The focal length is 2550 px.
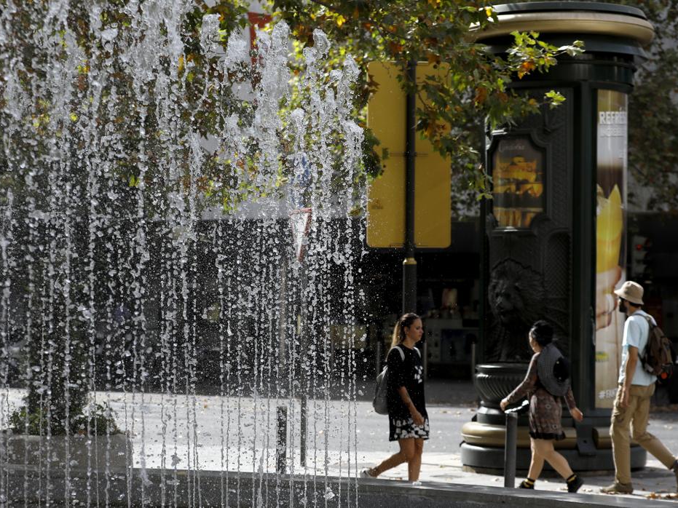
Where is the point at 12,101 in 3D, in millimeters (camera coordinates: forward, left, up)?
(22634, 2896, 1354)

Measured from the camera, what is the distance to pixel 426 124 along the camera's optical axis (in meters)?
21.8

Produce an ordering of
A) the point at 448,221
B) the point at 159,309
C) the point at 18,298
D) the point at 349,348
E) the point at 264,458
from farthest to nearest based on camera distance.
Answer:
1. the point at 349,348
2. the point at 159,309
3. the point at 18,298
4. the point at 264,458
5. the point at 448,221

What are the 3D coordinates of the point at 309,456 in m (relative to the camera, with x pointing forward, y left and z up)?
(26.22, 0.30, -2.09)

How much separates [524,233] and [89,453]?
4.40 meters

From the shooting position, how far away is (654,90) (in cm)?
4033

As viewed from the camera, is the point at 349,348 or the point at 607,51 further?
the point at 349,348

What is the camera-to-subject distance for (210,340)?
44.3 metres

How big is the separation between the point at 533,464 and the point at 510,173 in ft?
12.9

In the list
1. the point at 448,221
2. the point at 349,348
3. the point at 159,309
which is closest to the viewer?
the point at 448,221

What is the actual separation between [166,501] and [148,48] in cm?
897

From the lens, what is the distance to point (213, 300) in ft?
137

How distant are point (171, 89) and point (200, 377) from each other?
68.3ft

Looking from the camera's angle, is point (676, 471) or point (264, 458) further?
point (264, 458)

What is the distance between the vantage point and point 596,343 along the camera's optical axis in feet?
73.9

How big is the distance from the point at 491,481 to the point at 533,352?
150 cm

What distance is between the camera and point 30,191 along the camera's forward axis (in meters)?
25.6

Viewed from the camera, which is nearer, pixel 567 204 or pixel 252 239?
pixel 567 204

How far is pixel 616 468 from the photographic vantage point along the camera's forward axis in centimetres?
2027

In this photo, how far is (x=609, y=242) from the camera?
74.7 ft

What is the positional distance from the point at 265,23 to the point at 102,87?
943 cm

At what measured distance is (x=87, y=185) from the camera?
25226 mm

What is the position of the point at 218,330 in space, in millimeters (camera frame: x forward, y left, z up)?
(41881, 1974, -1262)
